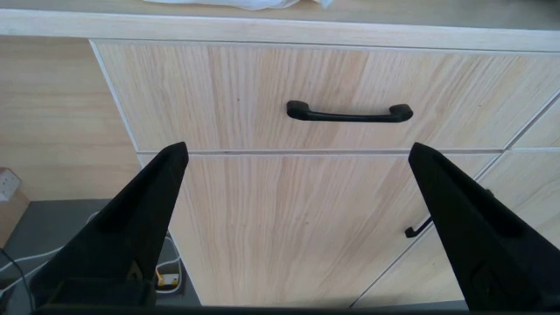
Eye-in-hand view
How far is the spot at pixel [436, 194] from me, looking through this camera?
Roughly 4.1in

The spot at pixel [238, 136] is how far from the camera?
Roughly 12.9in

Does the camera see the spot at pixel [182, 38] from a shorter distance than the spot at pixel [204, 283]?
Yes

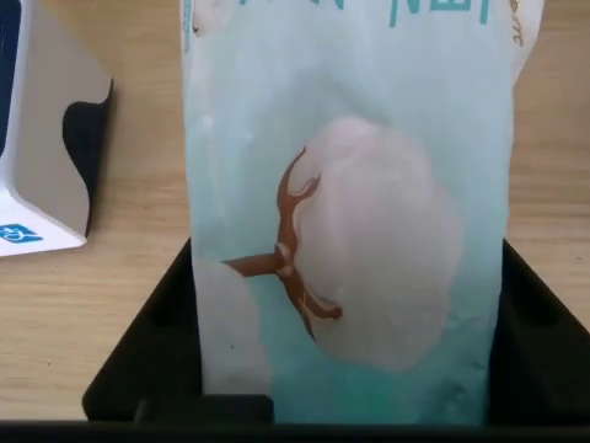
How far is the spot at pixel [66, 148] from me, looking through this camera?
Roughly 8.1in

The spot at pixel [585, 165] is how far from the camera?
Roughly 7.3in

